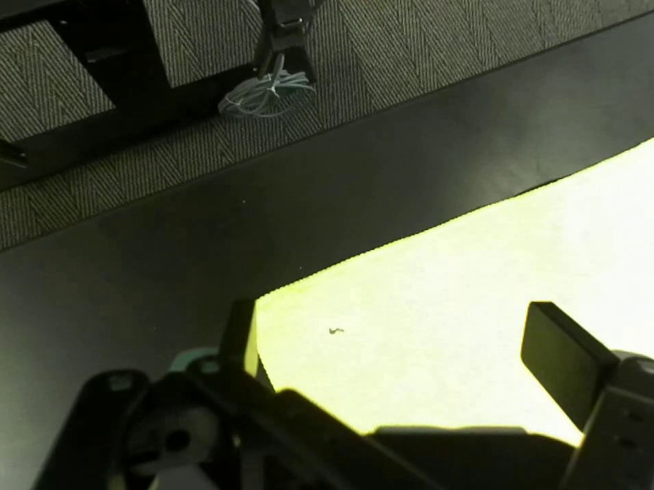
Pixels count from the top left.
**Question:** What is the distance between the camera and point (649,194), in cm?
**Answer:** 33.4 cm

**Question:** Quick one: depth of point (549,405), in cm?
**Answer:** 33.0 cm

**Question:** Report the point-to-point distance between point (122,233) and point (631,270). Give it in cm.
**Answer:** 31.6 cm

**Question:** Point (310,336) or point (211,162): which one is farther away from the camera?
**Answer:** Point (211,162)

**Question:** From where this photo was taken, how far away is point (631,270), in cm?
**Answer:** 33.6 cm

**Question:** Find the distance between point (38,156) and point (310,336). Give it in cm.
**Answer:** 80.2 cm

